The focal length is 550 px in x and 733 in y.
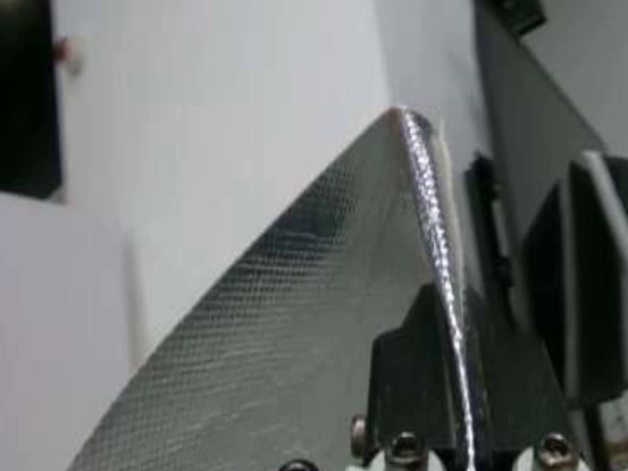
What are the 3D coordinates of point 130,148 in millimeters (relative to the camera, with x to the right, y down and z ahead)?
(-521, -184, 1729)

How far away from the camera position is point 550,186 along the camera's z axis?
1049 mm

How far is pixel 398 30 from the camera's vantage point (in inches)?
46.51

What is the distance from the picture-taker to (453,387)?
0.103 m

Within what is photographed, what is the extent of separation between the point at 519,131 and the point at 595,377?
1.434 feet

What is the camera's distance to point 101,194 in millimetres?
1820

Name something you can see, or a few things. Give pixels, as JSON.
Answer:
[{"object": "food delivery bag", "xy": [252, 386]}]

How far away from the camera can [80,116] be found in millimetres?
1967

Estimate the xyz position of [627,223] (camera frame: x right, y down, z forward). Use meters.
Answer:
(0.704, -0.024, 1.157)

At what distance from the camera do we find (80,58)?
1.999 metres

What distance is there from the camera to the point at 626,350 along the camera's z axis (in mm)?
1187

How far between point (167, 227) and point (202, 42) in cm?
37.3

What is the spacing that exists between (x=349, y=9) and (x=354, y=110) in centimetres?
16.3

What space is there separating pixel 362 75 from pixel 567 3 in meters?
2.253

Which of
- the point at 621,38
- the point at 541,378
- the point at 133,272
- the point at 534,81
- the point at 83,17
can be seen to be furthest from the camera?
the point at 621,38

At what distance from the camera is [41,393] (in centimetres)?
140.9

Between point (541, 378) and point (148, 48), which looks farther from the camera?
point (148, 48)

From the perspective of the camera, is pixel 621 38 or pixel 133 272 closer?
pixel 133 272
